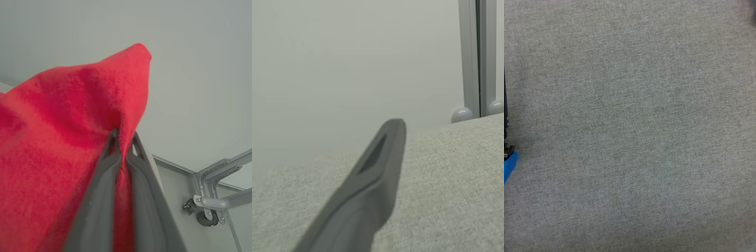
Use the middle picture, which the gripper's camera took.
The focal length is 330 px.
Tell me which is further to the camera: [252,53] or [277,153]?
[277,153]

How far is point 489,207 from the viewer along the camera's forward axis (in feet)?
0.55

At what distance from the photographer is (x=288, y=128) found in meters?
0.52

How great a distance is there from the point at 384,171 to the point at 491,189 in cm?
11.8

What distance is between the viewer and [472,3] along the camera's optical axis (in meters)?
0.48

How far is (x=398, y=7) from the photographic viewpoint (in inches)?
18.33

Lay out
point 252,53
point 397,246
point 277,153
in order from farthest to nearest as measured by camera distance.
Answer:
point 277,153, point 252,53, point 397,246

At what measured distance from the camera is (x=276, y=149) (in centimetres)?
53.5

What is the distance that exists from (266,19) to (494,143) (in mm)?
348

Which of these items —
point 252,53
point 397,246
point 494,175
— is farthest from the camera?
point 252,53

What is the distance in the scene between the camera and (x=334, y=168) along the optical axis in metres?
0.27

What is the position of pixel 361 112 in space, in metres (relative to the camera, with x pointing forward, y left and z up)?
(0.525, 0.023, 0.020)

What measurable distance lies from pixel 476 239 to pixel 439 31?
391 mm

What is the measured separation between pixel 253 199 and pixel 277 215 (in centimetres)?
3.4

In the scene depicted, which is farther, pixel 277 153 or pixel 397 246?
pixel 277 153

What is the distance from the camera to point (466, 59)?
20.29 inches

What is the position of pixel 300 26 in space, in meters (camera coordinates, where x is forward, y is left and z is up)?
(0.465, 0.098, 0.131)

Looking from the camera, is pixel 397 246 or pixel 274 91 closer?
pixel 397 246

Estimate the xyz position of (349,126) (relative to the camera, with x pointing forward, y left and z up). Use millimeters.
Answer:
(532, 40, -1)

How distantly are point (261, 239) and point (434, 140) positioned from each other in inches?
5.15

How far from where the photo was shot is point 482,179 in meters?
0.19

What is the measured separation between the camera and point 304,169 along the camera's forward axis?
0.907 feet

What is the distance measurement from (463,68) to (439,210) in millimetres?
387
